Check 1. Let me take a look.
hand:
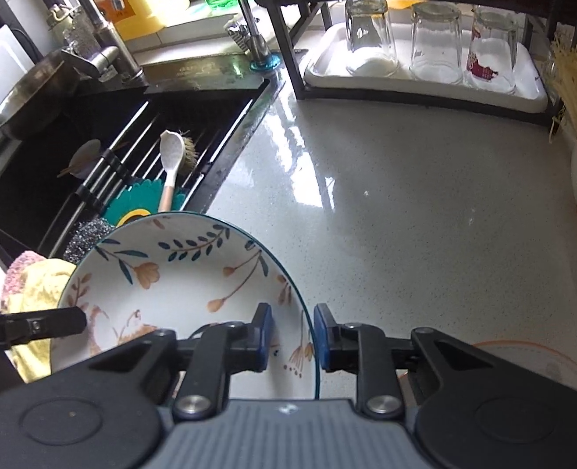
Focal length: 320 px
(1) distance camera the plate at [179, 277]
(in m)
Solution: Somewhere near 0.181 m.
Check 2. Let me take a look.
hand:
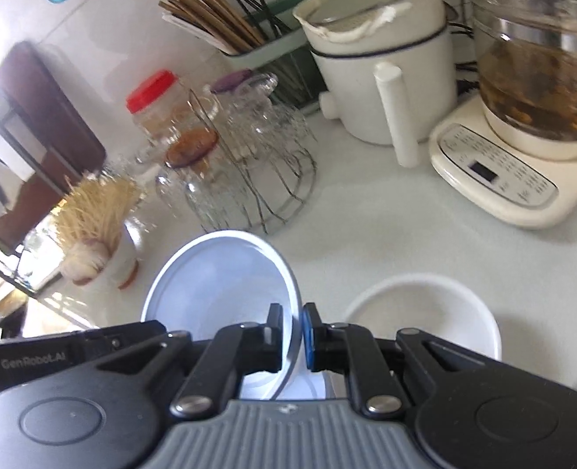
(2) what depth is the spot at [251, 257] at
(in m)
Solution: It's roughly 0.183 m from the lens.
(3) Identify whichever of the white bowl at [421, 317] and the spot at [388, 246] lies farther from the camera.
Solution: The spot at [388, 246] is further.
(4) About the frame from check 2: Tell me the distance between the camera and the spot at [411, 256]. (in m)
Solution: That's 0.291 m.
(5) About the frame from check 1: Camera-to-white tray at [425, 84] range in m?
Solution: I'd estimate 0.285 m.
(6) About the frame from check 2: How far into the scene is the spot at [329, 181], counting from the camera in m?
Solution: I'd estimate 0.391 m.
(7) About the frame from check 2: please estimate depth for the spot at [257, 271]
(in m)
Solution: Close to 0.186 m.
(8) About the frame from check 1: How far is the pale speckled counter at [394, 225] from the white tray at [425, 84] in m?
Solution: I'd say 0.161 m.
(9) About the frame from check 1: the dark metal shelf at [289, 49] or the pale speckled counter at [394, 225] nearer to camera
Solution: That's the pale speckled counter.
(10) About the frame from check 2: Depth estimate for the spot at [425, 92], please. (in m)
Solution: Somewhere near 0.307 m.
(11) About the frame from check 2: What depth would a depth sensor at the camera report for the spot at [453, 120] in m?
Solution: It's roughly 0.319 m from the lens.
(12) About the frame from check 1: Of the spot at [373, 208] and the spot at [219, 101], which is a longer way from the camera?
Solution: My answer is the spot at [219, 101].
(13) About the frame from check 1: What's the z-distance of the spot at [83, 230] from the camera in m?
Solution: Maybe 0.400 m.
